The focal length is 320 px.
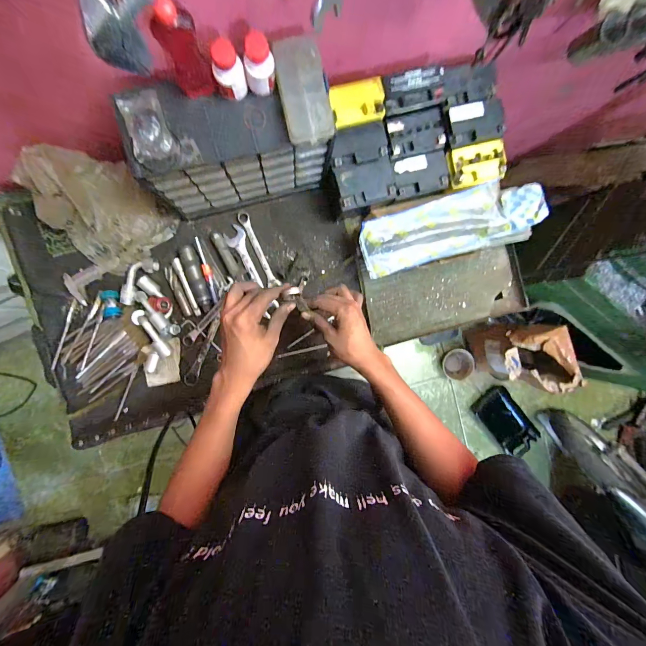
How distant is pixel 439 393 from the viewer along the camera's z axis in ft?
4.80

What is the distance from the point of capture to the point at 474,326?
143.6 cm

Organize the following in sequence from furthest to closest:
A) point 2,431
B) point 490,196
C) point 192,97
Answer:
point 2,431, point 490,196, point 192,97

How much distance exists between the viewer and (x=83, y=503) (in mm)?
1353

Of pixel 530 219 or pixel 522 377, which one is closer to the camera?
pixel 530 219

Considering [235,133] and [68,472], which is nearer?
[235,133]

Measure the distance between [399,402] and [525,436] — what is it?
4.364 ft

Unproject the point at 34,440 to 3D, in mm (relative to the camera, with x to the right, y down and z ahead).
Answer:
(-1176, 479, 1306)

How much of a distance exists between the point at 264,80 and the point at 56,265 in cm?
58.0

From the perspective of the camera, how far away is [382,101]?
1.818ft

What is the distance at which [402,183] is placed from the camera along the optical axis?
0.61 metres

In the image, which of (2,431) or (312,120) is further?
(2,431)

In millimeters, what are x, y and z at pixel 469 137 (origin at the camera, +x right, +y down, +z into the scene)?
(276, -350, 604)

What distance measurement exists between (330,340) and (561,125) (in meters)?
1.21

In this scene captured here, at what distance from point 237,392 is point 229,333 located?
8.1cm

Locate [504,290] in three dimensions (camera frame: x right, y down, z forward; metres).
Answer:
(0.412, -0.075, 0.727)

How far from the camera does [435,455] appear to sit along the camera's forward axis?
0.43 meters

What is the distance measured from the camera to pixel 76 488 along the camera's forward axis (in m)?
1.33

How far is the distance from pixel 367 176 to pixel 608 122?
1.43 meters

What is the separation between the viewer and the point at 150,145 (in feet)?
1.43

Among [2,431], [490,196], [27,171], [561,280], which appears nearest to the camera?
[27,171]

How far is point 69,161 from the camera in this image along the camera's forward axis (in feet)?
1.74

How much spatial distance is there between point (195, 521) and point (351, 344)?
11.80 inches
